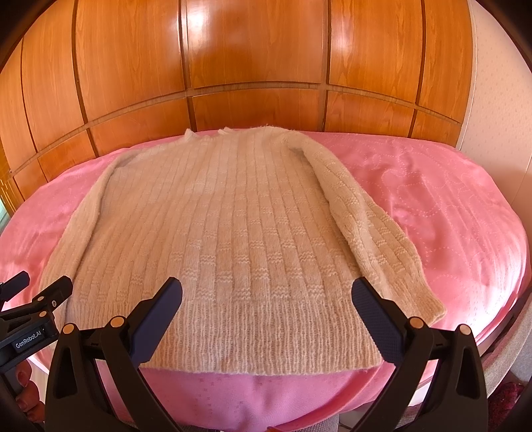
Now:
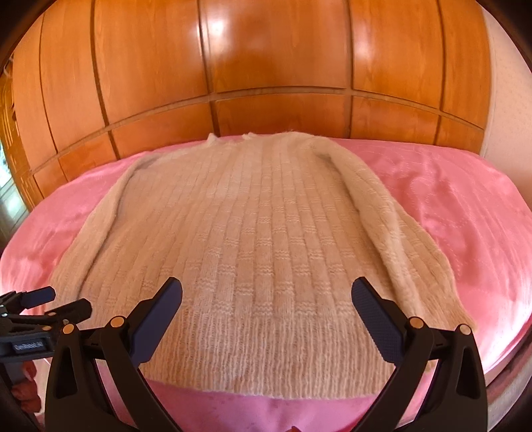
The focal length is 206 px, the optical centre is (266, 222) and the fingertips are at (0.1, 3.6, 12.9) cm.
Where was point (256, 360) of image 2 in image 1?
[239, 341]
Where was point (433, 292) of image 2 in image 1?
[400, 277]
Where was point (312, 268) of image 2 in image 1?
[285, 255]
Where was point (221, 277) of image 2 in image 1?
[203, 267]
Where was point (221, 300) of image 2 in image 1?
[204, 288]
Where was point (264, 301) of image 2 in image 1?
[243, 287]
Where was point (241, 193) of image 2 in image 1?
[217, 188]
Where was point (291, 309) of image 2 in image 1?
[267, 293]
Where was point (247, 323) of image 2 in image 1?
[229, 307]
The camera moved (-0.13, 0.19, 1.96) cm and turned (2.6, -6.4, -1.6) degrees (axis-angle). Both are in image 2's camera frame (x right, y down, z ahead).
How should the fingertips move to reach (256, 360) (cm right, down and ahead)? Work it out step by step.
Match in image 1: (239, 341)
Lens distortion: too large to triangulate
Depth by eye ≈ 13.4 cm
Right of the camera ≈ -0.7 cm
Down from the camera ≈ 10.7 cm
Offset = (right, down, depth) - fingertips = (-0.7, 10.7, 13.4) - (0.1, 3.6, 12.9) = (-0.8, 7.1, 0.5) cm
Would the fingertips close on that exact spot? no
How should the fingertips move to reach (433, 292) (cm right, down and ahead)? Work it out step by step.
Match in image 1: (400, 277)
Lens distortion: too large to triangulate
Depth by eye ≈ 14.8 cm
Right of the camera ≈ 16.9 cm
Down from the camera ≈ 7.1 cm
Offset = (right, down, depth) - fingertips = (16.9, 7.1, 14.8) - (0.1, 3.6, 12.9) = (16.8, 3.5, 1.9) cm
Would the fingertips close on that exact spot? no
